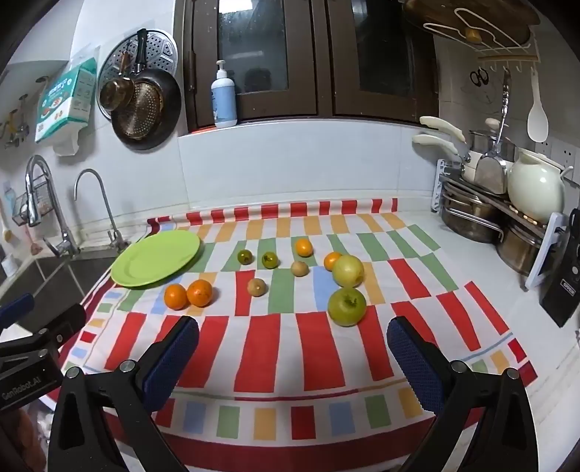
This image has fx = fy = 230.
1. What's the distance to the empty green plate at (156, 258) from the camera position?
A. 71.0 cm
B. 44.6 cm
B. 44.6 cm
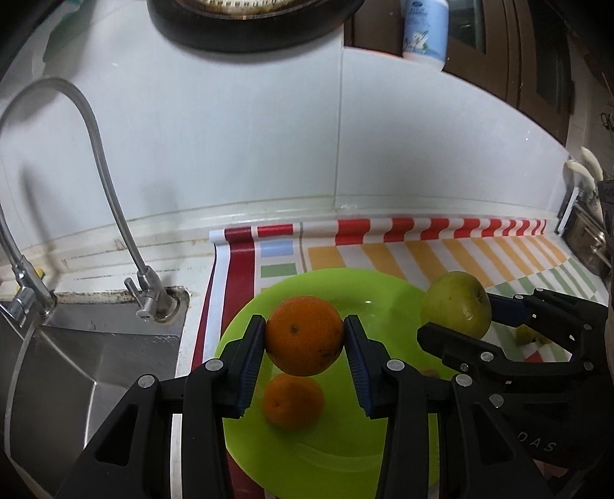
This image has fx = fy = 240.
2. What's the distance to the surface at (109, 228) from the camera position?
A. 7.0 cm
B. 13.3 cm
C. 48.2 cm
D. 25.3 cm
D. 25.3 cm
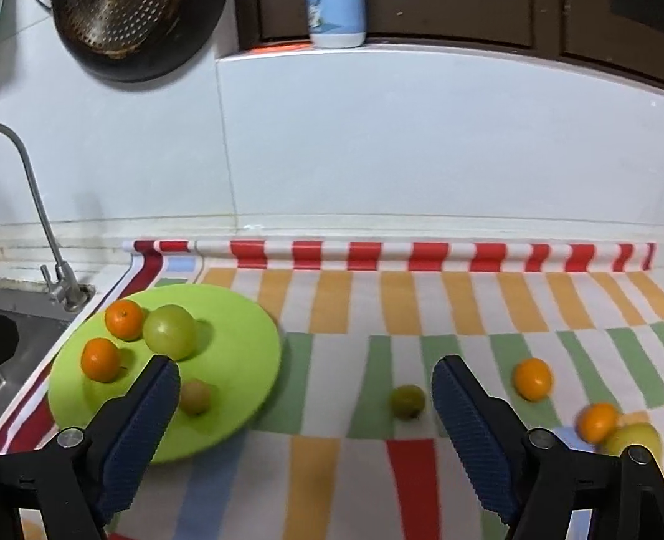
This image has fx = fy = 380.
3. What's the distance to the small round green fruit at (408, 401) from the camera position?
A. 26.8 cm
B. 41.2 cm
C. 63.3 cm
A. 26.8 cm
